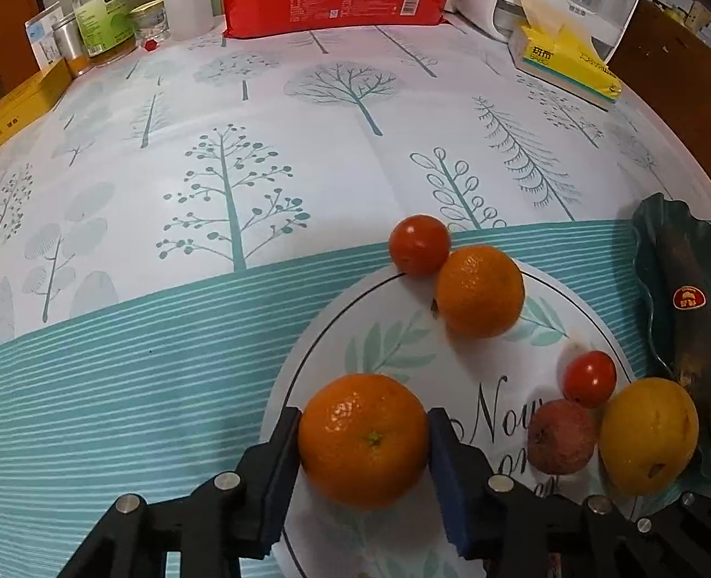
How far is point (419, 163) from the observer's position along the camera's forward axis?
0.203m

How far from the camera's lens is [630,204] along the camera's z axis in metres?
0.219

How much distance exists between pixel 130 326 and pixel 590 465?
0.771 ft

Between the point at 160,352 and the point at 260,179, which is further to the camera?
the point at 260,179

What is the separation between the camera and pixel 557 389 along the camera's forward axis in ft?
0.460

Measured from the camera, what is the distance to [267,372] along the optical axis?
136 millimetres

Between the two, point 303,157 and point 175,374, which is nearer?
point 175,374

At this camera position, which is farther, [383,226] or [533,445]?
[383,226]

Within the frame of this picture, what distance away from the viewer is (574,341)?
6.02 inches

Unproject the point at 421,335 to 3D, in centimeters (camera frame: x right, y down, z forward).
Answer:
(2.9, 2.0, 14.8)

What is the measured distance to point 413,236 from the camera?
0.481ft

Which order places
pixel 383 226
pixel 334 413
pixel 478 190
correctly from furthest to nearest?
pixel 478 190, pixel 383 226, pixel 334 413

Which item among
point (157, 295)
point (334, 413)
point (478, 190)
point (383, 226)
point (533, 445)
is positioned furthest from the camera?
point (478, 190)

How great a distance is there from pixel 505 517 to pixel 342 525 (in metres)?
0.074

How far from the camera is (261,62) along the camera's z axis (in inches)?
10.60

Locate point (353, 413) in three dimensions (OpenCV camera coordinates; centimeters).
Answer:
(-0.1, 3.6, 9.5)

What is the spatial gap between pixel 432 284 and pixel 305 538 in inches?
4.92

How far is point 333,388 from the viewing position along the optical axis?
10.4 cm

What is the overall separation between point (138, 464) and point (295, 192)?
0.516ft

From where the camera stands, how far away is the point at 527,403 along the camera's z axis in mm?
136

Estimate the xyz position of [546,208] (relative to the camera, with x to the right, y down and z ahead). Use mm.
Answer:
(124, -56, 197)

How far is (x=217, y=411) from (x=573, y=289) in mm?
194

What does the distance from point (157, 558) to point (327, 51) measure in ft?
1.260
